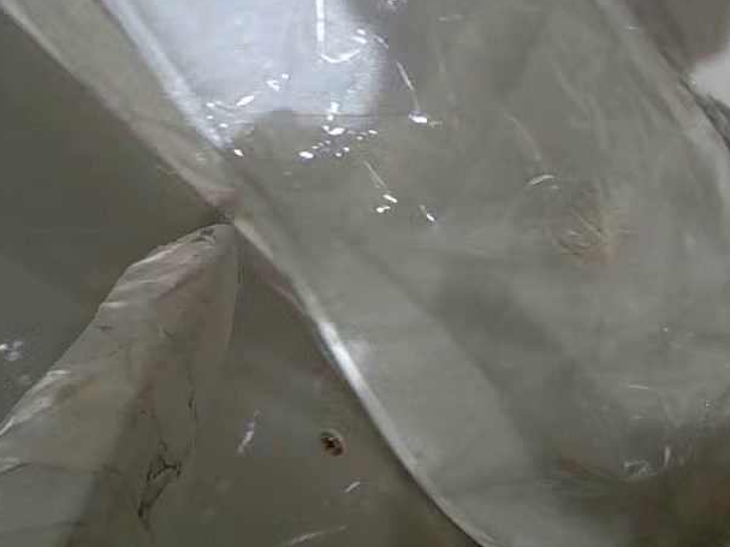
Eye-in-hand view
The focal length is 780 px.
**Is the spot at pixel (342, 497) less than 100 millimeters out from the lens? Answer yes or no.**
No

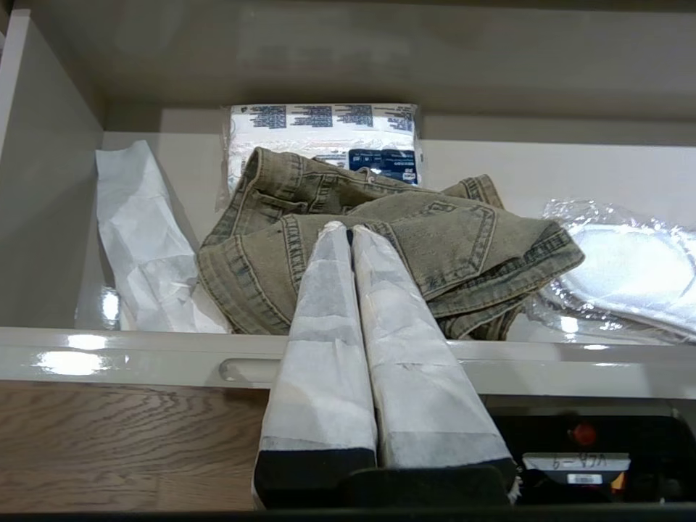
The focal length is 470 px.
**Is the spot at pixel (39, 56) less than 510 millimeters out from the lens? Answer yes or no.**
Yes

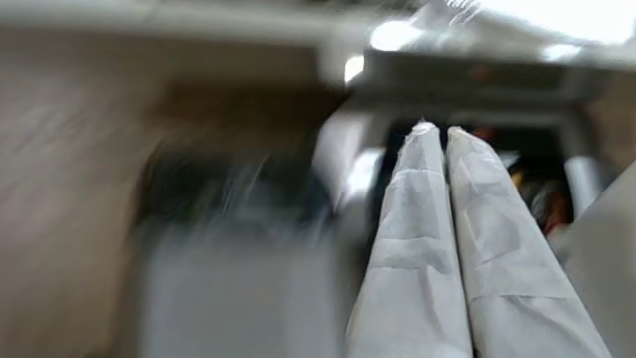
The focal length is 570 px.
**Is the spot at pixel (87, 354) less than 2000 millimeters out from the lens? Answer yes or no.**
Yes

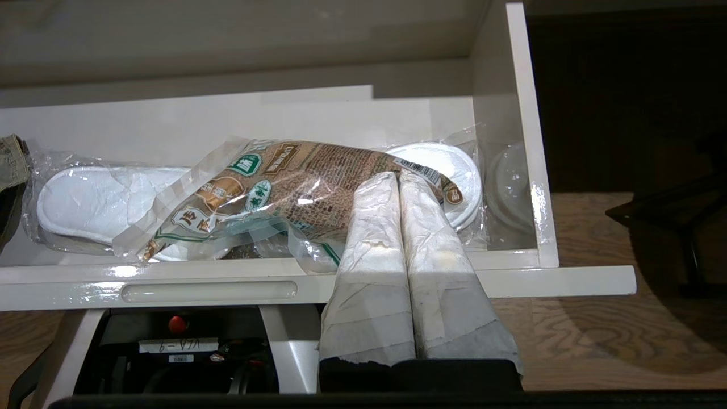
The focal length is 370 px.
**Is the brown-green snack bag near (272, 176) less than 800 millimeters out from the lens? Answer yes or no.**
Yes

